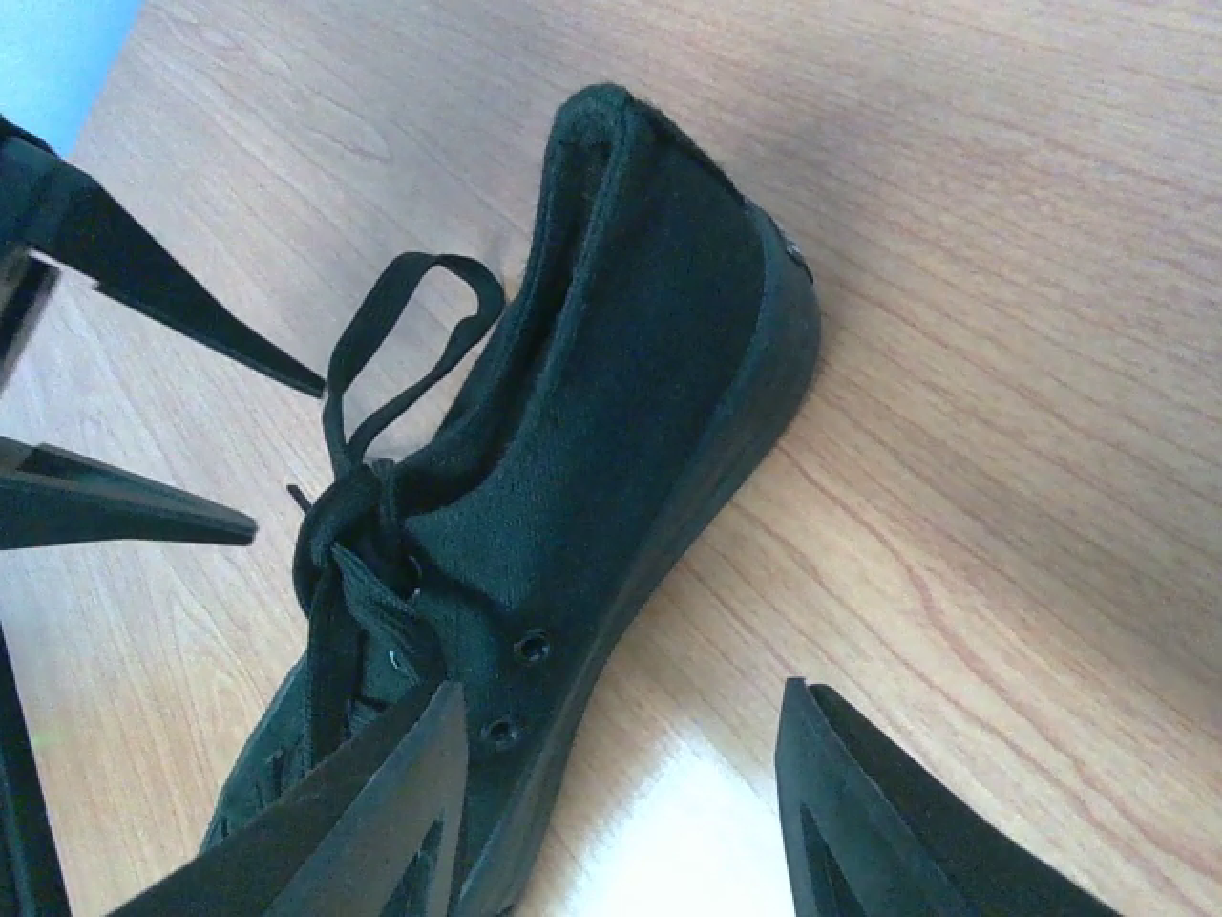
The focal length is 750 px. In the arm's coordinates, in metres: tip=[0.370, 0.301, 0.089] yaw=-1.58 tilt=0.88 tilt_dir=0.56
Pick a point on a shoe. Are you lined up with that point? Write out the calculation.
Shoe: at (489, 562)
Where the gripper would land if it went straight down: (821, 698)
Gap right in the image ≈ -0.046 m
Gap up in the image ≈ 0.026 m
Image right, in the arm's axes = (cos(yaw), sin(yaw)) = (cos(-1.58), sin(-1.58)) = (-0.009, -1.000)
Image up, in the arm's axes = (-sin(yaw), cos(yaw)) = (1.000, -0.009)
Move = gap right × image right + gap up × image up = -0.046 × (-0.009, -1.000) + 0.026 × (1.000, -0.009) = (0.026, 0.046) m
New position = tip + move = (0.370, 0.301) + (0.026, 0.046) = (0.396, 0.347) m
Distance to move = √(0.026² + 0.046²) = 0.053 m
Lined up (within 0.02 m)? 0.053 ≥ 0.02, so no
